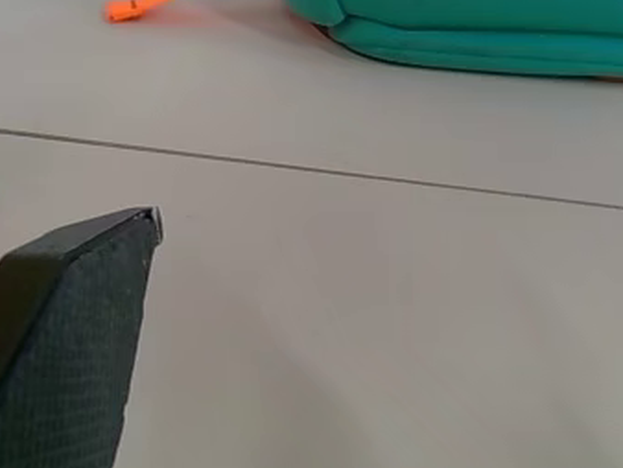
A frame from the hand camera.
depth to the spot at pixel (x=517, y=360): 18.0 centimetres
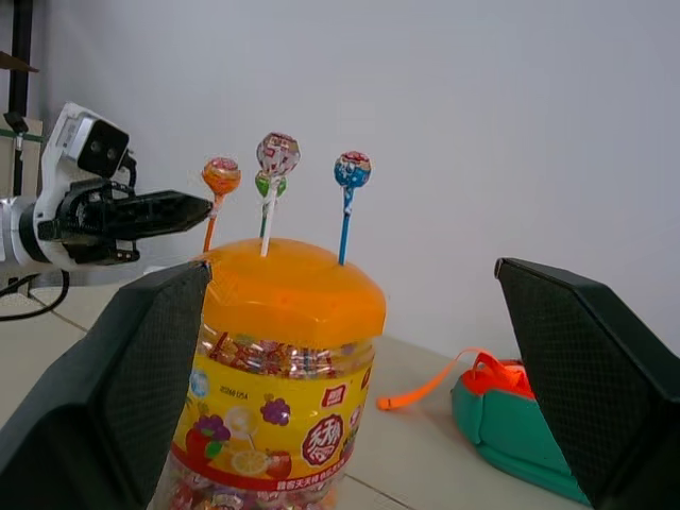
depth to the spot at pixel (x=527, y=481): 40.5 centimetres
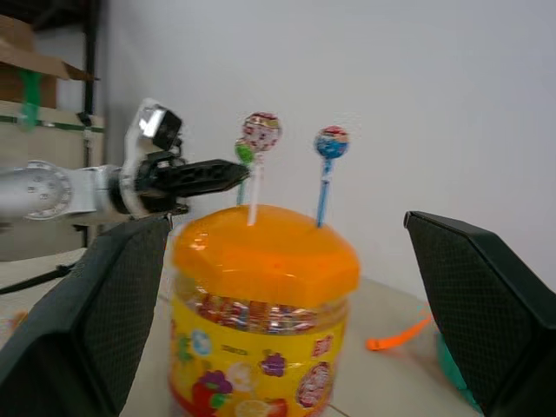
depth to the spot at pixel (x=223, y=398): 23.6 centimetres
